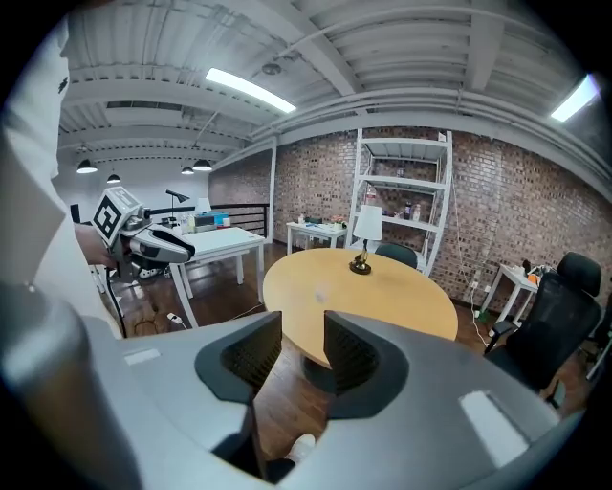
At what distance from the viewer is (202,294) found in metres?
1.476

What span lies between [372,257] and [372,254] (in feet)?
0.328

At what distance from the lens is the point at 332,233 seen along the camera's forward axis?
1.743 meters

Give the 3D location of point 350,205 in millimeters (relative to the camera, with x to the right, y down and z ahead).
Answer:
(729, -609, 2269)

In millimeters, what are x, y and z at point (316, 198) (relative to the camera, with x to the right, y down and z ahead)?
(191, -823, 2636)

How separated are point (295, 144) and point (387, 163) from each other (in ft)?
6.206

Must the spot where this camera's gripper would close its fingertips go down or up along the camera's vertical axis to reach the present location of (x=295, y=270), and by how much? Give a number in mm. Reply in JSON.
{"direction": "down", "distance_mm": 101}

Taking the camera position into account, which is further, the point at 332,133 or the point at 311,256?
the point at 332,133

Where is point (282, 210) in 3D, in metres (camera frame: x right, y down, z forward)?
(-0.530, -0.743, 3.238)

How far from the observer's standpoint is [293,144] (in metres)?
2.699

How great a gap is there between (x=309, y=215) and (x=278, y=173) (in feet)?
4.222

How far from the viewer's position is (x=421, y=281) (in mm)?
704

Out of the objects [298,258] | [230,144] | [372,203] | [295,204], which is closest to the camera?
[298,258]

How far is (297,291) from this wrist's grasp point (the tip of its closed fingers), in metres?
0.525

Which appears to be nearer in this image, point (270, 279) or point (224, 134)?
point (270, 279)

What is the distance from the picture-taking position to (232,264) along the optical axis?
89.82 inches

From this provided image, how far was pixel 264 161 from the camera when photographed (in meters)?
3.333

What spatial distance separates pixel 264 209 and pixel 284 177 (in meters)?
0.887

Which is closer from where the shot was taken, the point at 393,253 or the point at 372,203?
the point at 393,253

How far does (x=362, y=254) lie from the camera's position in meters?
0.806

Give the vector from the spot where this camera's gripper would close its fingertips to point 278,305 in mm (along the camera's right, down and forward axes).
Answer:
(-93, 181, 400)

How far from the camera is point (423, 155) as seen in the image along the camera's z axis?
1.333 m

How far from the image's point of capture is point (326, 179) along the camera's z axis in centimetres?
242.8

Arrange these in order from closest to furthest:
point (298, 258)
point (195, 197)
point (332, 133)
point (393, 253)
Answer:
point (298, 258), point (393, 253), point (332, 133), point (195, 197)

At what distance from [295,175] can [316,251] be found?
7.479ft

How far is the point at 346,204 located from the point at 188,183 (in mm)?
5991

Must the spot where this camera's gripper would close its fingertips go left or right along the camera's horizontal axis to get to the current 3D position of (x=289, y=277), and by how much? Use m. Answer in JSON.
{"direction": "left", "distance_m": 0.076}
